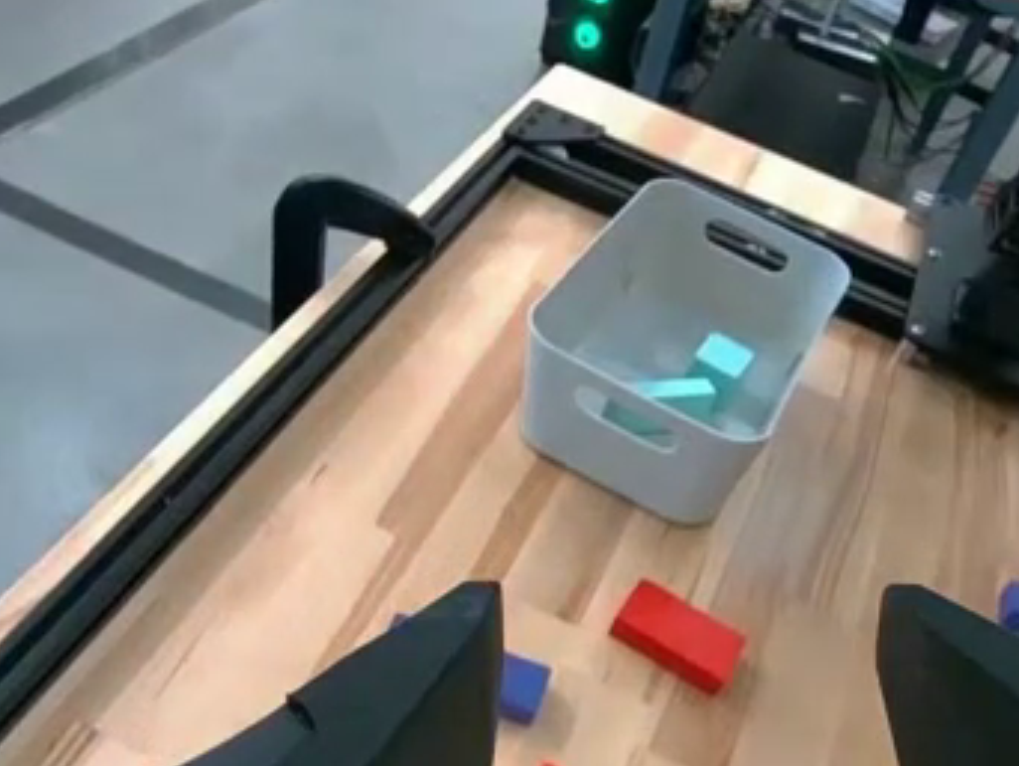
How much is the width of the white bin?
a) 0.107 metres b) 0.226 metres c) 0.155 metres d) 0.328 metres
c

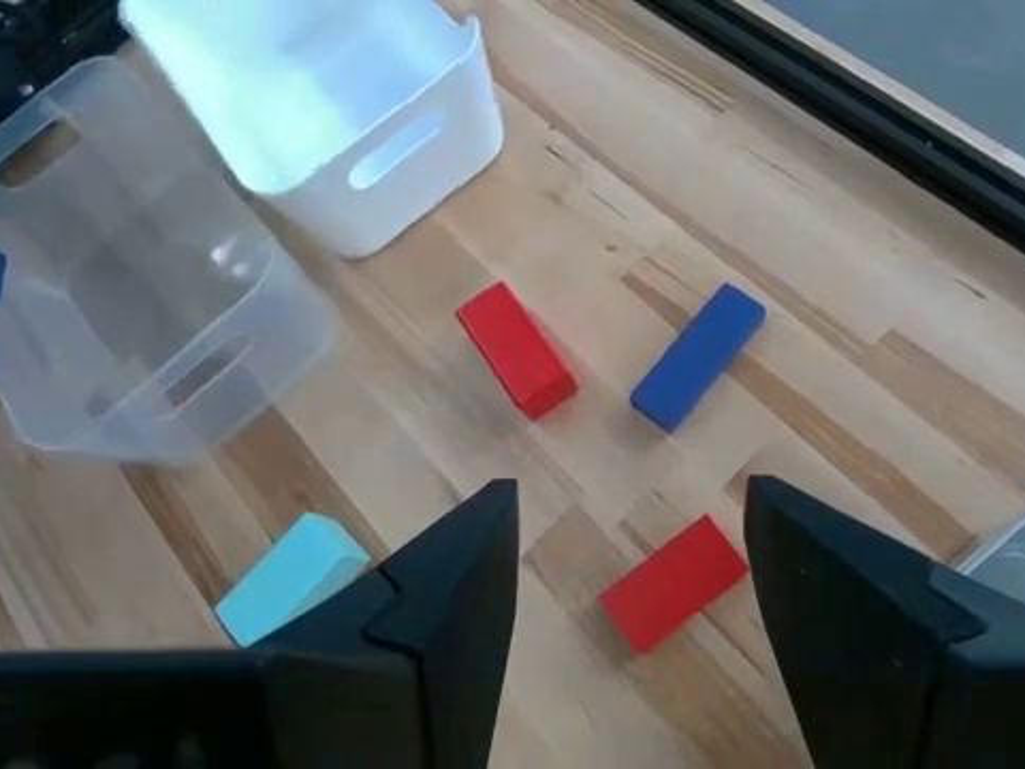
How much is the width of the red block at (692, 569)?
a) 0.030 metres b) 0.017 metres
a

